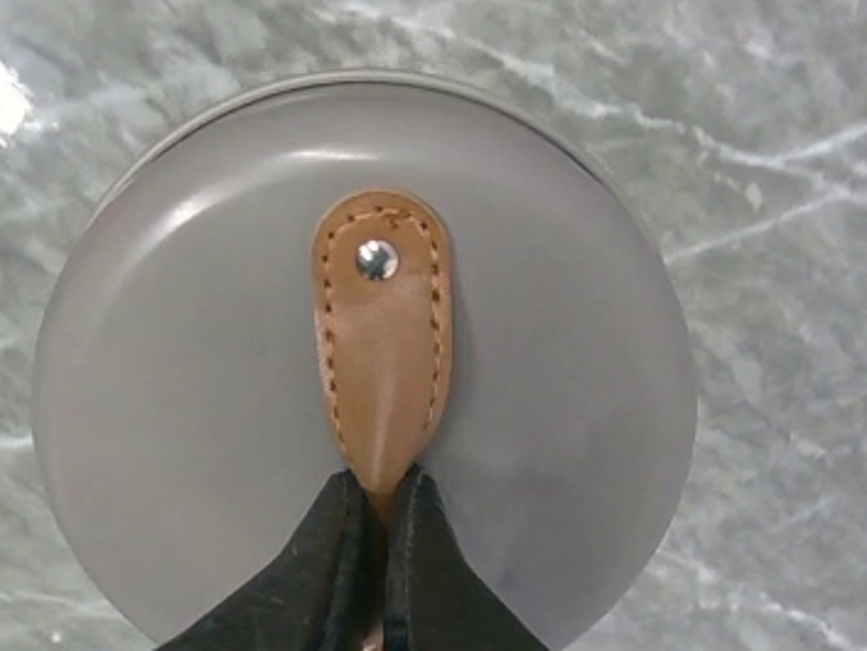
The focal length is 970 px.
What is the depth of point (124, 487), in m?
0.149
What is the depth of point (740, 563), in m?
0.397
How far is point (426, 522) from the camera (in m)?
0.118
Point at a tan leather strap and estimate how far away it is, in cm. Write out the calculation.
Pixel: (384, 318)
Opposite edges: (381, 190), (381, 517)
Size in pixels = 517 - 190 = 327 px
True size ≈ 4.5 cm
Depth = focal length * true size / size in pixels = 970 * 4.5 / 327 = 13.3 cm
